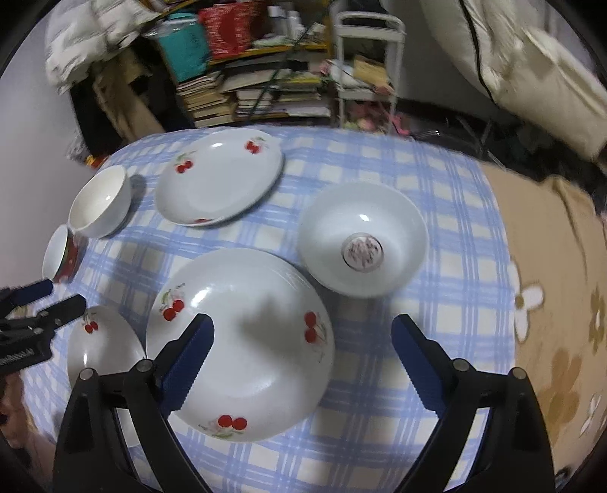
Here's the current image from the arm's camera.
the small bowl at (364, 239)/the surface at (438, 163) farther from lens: The surface at (438, 163).
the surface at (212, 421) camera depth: 0.165 m.
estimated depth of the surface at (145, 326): 0.224 m.
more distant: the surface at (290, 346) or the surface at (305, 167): The surface at (305, 167).
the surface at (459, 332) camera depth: 0.183 m.
